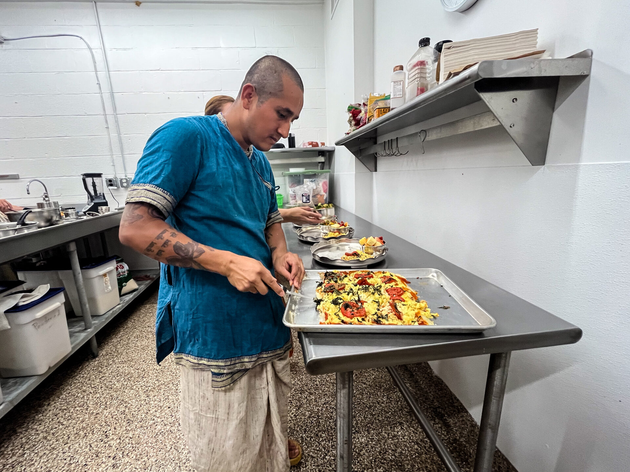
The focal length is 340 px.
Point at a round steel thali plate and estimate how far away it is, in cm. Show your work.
Pixel: (341, 249)
Opposite edges: (310, 250), (384, 255)
Size in pixels = sqrt((384 - 310)**2 + (255 - 250)**2) = 74 px
Real size ~ 27.8 cm
Depth = focal length * real size / size in pixels = 340 * 27.8 / 74 = 127.7 cm
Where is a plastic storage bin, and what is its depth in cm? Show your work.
Pixel: (94, 287)
Opposite edges: (70, 301), (115, 274)
Size in pixels = sqrt((115 - 70)**2 + (301 - 274)**2) = 52 px
Real size ~ 31.0 cm
Depth = focal length * real size / size in pixels = 340 * 31.0 / 52 = 202.7 cm
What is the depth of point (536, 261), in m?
0.917
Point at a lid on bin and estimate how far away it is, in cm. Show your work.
Pixel: (34, 302)
Opposite edges: (4, 311), (63, 288)
Size in pixels = sqrt((63 - 4)**2 + (311 - 288)**2) = 63 px
Real size ~ 28.3 cm
Depth = focal length * real size / size in pixels = 340 * 28.3 / 63 = 152.7 cm
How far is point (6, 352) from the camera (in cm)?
142.3
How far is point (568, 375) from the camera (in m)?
0.869
